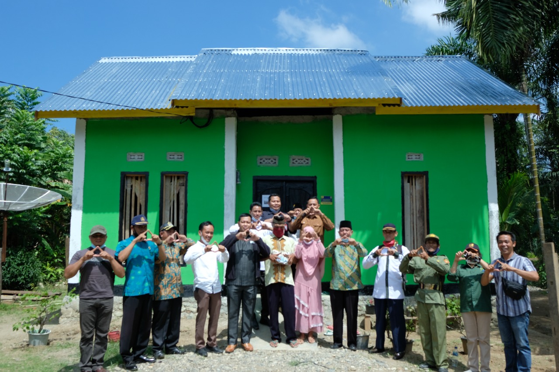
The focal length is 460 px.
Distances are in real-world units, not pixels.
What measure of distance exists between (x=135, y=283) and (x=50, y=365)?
60.2 inches

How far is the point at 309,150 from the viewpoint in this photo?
29.4ft

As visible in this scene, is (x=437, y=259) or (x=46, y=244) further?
(x=46, y=244)

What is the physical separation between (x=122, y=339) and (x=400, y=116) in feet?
19.6

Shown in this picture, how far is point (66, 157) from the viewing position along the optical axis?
1414cm

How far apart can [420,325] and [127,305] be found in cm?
357

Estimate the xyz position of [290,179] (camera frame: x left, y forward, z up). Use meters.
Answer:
(-0.22, 8.90, 0.13)

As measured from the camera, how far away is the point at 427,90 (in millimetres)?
8852

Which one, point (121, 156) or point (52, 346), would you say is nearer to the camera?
point (52, 346)

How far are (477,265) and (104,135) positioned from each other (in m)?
6.71

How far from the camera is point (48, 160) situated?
13.9 m

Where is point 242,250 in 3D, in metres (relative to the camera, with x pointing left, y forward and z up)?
(0.49, 6.09, -0.86)

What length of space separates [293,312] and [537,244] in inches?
475

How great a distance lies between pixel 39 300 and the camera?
25.3ft

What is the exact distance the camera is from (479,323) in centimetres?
549

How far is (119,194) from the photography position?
8445mm

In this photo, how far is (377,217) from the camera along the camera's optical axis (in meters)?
8.22

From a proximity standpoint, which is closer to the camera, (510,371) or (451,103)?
(510,371)

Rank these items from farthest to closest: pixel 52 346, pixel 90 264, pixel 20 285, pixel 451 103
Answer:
pixel 20 285, pixel 451 103, pixel 52 346, pixel 90 264

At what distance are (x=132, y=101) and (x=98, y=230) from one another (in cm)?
397

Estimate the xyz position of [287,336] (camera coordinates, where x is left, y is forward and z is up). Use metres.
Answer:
(-0.11, 6.16, -2.02)

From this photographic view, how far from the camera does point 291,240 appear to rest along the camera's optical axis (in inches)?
257

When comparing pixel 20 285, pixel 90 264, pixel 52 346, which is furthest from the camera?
pixel 20 285
